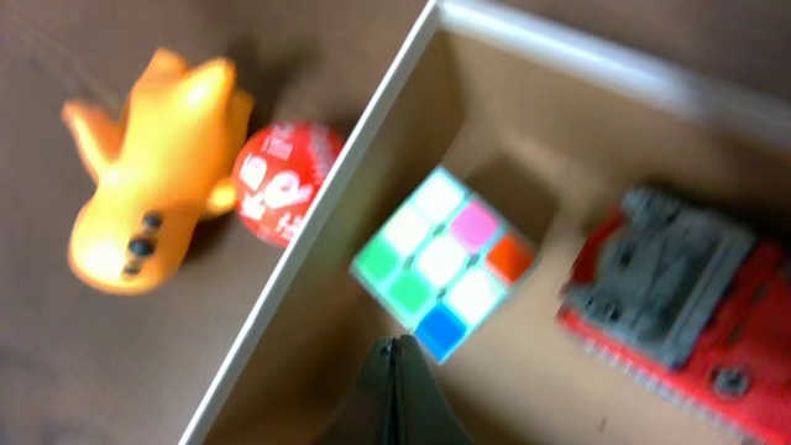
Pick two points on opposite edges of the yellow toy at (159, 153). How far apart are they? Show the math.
Actual size ≈ 13.0 cm
Endpoints: (155, 52), (165, 279)
Apparent size = √((165 − 155)² + (279 − 52)²) = 227 px
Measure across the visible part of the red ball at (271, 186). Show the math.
Actual size ≈ 5.9 cm
Endpoints: (249, 228), (306, 122)
Apparent size = √((306 − 249)² + (228 − 122)²) = 120 px
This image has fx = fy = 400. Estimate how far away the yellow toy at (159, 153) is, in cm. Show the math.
Depth = focal length × actual size ÷ apparent size = 400 × 13.0 ÷ 227 = 22.9 cm
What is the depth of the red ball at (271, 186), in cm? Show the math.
Depth = focal length × actual size ÷ apparent size = 400 × 5.9 ÷ 120 = 19.7 cm
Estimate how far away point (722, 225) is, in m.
0.134
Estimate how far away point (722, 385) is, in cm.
12.7
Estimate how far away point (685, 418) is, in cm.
17.8
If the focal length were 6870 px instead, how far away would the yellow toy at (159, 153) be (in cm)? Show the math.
Depth = focal length × actual size ÷ apparent size = 6870 × 13.0 ÷ 227 = 393.4 cm
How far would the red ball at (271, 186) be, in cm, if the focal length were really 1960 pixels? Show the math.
Depth = focal length × actual size ÷ apparent size = 1960 × 5.9 ÷ 120 = 96.4 cm
